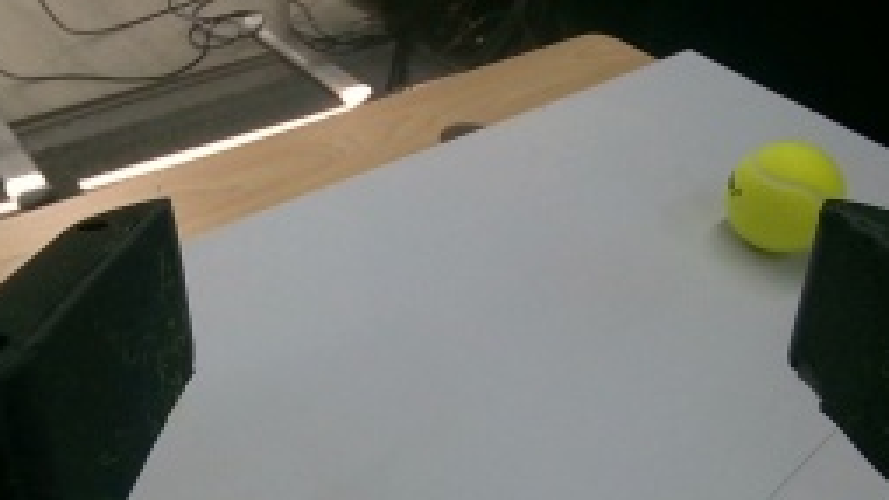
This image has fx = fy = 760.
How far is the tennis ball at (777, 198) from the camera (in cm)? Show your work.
Physical size ≈ 6.4 cm
Edges: (749, 242), (813, 146)
Size in pixels = √((813 - 749)² + (242 - 146)²) = 115 px
Distance = focal length × physical size / size in pixels = 760 × 6.4 / 115 = 42.3 cm
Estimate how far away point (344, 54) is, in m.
2.101
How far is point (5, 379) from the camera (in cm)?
6.5
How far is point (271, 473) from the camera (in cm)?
31.5
